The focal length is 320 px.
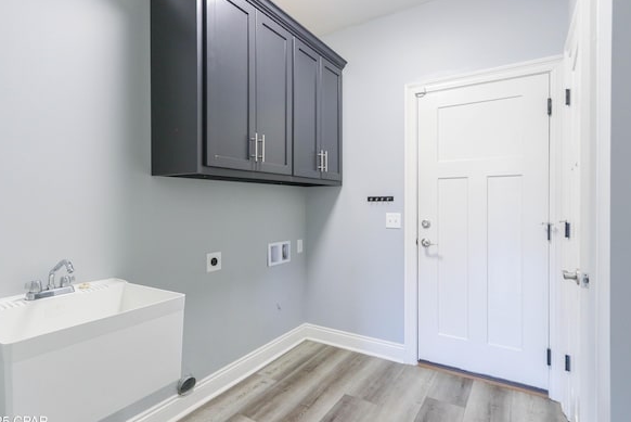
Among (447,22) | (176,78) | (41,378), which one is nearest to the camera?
(41,378)

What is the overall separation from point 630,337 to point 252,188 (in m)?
2.09

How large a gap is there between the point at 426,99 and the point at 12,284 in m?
2.62

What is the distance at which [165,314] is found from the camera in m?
1.27

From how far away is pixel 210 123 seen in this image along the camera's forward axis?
1.58 meters

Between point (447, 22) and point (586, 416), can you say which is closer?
point (586, 416)

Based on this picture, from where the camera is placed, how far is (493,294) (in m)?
2.22

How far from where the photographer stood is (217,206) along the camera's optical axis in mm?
2092

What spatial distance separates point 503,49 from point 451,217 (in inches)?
47.0

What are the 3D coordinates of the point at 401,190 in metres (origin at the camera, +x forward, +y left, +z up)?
(2.52, -0.68, 0.16)

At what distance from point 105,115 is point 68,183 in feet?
1.22

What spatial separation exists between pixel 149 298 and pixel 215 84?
107cm

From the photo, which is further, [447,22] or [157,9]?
[447,22]

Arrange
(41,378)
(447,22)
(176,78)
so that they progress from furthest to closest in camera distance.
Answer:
(447,22)
(176,78)
(41,378)

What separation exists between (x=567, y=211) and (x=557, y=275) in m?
0.42

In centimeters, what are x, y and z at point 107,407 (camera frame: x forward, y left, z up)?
(110, 72, -68)

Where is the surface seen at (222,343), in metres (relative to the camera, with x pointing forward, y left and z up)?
(2.14, 0.62, -0.89)

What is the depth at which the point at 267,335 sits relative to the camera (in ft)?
8.33

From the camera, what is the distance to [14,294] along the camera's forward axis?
1247 millimetres

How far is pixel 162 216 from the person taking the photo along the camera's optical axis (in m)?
1.77

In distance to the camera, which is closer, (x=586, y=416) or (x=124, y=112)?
(x=586, y=416)

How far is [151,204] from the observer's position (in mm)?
1717

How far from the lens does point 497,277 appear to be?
220cm
